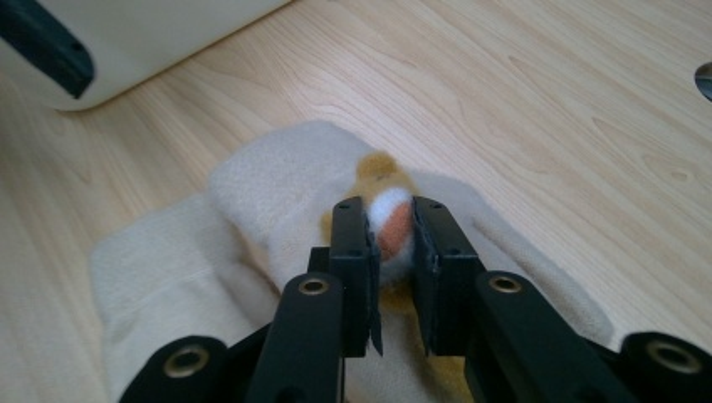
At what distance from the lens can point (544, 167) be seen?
0.238 m

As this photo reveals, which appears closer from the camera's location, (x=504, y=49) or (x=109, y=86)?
(x=109, y=86)

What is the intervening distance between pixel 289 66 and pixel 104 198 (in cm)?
15.6

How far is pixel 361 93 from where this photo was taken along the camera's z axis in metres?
0.266

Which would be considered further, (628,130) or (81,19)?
(628,130)

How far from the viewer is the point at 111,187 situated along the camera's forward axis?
0.766 feet

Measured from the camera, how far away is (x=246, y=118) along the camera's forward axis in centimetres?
25.6

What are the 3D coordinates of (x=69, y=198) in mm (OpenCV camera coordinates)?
(-182, -1, 230)

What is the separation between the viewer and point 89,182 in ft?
0.772

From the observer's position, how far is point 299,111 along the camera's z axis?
0.849ft

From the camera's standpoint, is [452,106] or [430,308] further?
[452,106]

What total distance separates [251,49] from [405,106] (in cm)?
13.1

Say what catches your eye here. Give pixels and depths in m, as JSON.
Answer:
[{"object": "bin", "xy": [126, 41], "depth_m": 0.243}]

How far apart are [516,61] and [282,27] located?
186 mm

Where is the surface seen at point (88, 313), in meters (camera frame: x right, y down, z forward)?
(-0.148, 0.062, 0.200)

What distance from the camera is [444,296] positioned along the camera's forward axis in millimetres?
74

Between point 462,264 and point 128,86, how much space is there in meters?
0.284

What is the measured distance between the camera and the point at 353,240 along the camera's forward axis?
0.259ft
